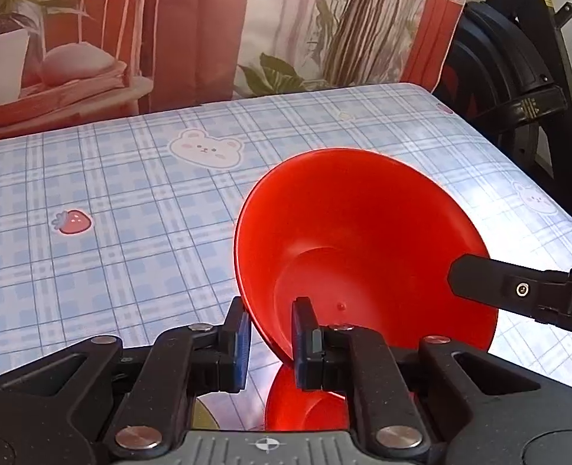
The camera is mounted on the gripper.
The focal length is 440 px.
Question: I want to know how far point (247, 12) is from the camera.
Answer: ~498 mm

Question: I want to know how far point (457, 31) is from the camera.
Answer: ~763 mm

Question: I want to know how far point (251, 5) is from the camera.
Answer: ~491 mm

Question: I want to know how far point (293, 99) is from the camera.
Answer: ~477 mm

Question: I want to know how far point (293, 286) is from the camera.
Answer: ~194 mm

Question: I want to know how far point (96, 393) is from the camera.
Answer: ~75 mm

